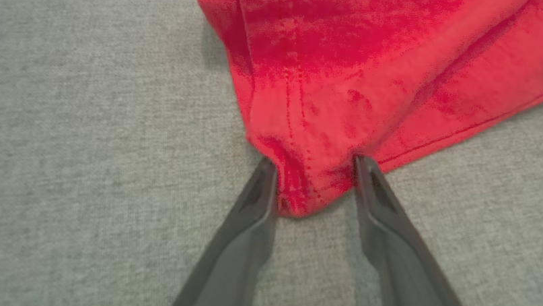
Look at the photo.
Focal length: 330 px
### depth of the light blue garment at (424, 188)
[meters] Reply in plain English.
I don't see any light blue garment in this image.

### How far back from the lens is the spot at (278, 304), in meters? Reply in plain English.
The range from the camera to the spot at (278, 304) is 0.088m.

